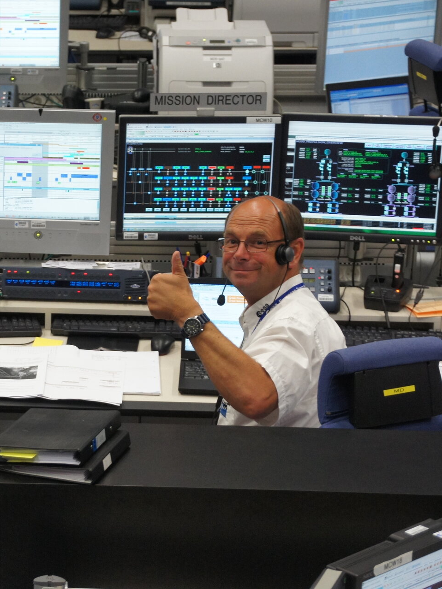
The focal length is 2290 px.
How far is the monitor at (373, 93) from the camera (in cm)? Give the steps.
Edges: (327, 102), (408, 94)
True size ≈ 29.2 cm
Apparent size = √((408 − 327)² + (102 − 94)²) = 81 px
Distance from the camera = focal length × true size ÷ apparent size = 2290 × 29.2 ÷ 81 = 825.5 cm
